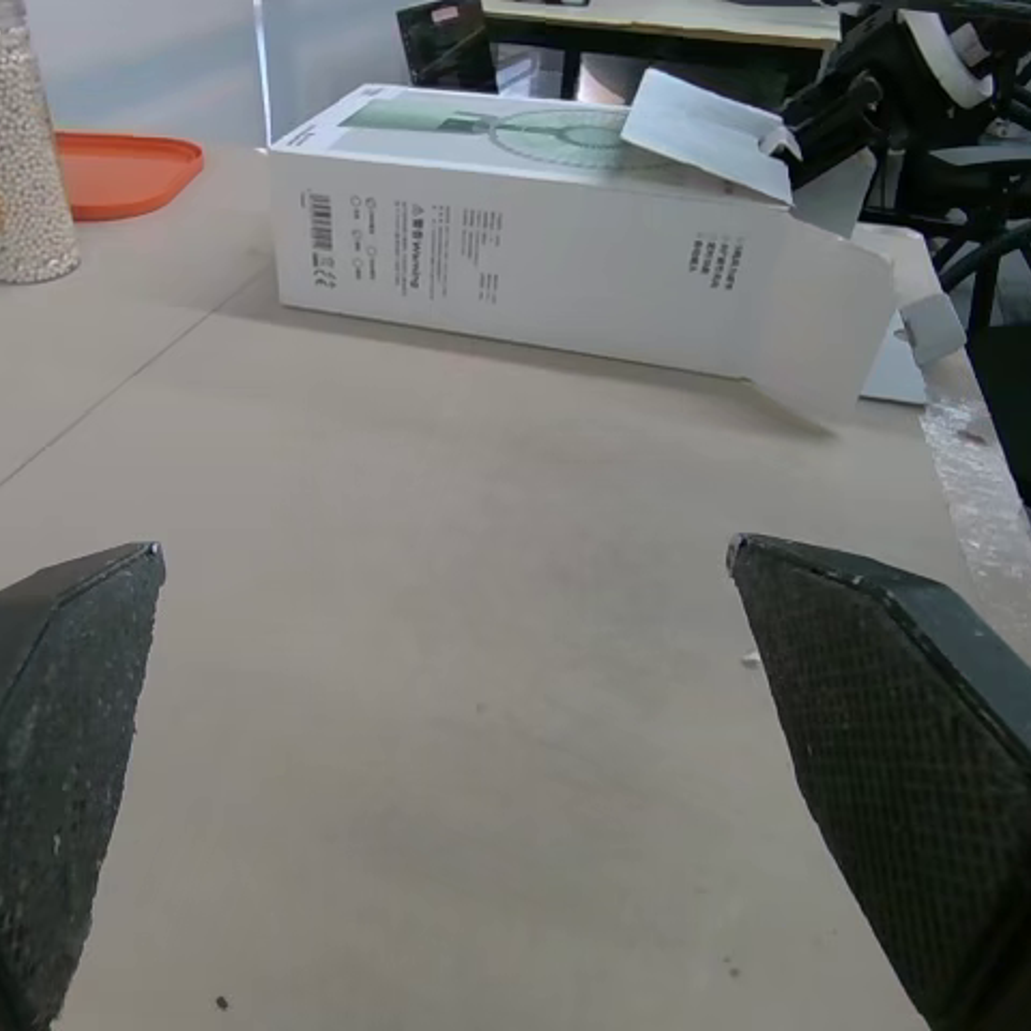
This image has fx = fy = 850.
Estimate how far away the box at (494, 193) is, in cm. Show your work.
True size: about 27.6 cm
Endpoints: (274, 146), (889, 278)
Size in pixels = sqrt((889 - 274)^2 + (278 - 146)^2) = 629 px
Distance = focal length * true size / size in pixels = 850 * 27.6 / 629 = 37.3 cm
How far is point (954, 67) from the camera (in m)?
0.369
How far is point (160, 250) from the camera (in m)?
0.511
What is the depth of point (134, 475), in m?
0.328
